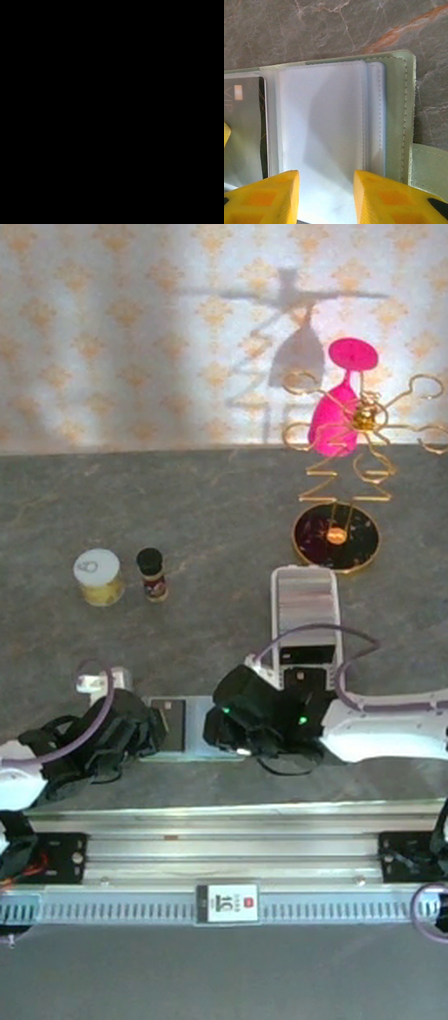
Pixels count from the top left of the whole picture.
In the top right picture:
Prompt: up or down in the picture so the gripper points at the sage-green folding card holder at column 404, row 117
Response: Up

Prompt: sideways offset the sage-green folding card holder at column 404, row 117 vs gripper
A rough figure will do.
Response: Right by 0.04 meters

